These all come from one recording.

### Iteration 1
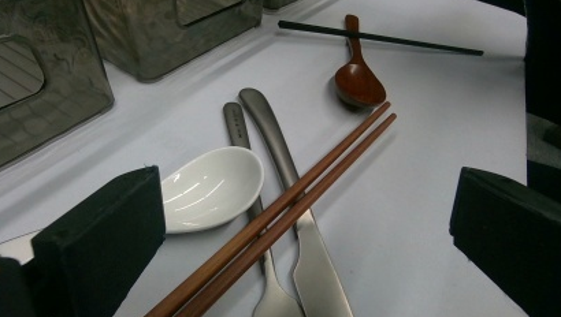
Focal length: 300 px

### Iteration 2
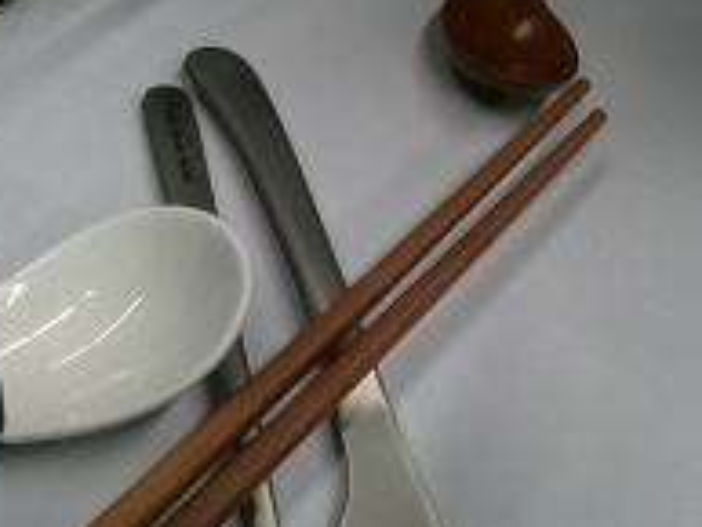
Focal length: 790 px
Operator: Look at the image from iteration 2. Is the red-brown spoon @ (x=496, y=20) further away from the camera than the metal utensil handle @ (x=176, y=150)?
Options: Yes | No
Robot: Yes
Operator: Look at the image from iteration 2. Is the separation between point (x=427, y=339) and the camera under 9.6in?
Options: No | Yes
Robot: Yes
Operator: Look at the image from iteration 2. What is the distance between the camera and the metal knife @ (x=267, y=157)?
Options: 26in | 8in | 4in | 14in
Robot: 8in
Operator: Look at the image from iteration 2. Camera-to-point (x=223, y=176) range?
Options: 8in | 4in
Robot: 8in
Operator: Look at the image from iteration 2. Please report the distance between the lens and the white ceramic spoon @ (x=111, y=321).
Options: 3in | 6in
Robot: 6in
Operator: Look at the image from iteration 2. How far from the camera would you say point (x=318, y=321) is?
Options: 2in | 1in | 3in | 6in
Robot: 6in
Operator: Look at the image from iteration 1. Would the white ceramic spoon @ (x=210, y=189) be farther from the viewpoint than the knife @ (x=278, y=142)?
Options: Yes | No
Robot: No
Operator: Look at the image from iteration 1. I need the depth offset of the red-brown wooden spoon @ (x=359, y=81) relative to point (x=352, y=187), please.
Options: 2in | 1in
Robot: 2in
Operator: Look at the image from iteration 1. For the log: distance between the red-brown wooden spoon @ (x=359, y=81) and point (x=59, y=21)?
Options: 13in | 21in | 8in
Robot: 8in
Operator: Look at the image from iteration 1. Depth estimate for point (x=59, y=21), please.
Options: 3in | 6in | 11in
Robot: 6in
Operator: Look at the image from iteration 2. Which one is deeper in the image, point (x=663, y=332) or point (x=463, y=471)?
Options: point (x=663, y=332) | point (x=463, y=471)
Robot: point (x=663, y=332)
